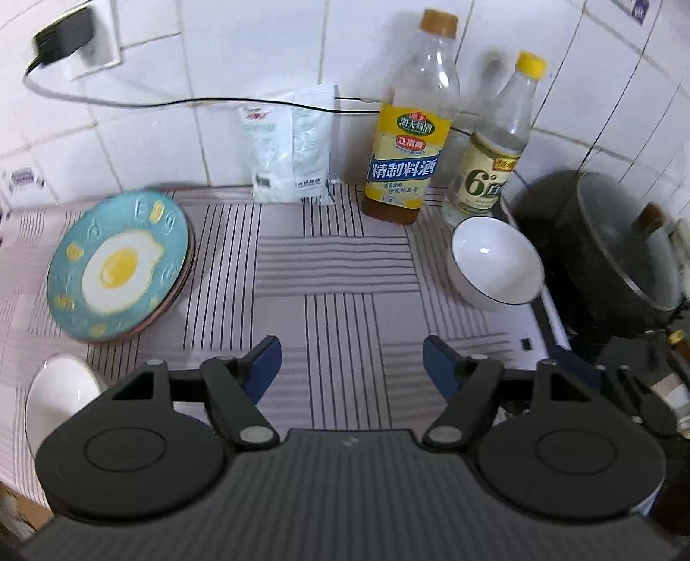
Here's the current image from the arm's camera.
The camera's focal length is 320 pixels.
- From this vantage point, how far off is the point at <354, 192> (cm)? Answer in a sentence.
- Relative to the camera, the point at <354, 192> sits at a depth of 43.5cm.
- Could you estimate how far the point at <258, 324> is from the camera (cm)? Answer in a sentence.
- Looking through the camera, the point at <258, 324> is about 31.4cm away.
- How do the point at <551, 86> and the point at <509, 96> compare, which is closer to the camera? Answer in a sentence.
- Measured from the camera, the closer of the point at <551, 86> and the point at <509, 96> is the point at <509, 96>.
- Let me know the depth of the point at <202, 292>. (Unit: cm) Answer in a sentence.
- In this image, the depth of the point at <202, 292> is roughly 32.5cm.
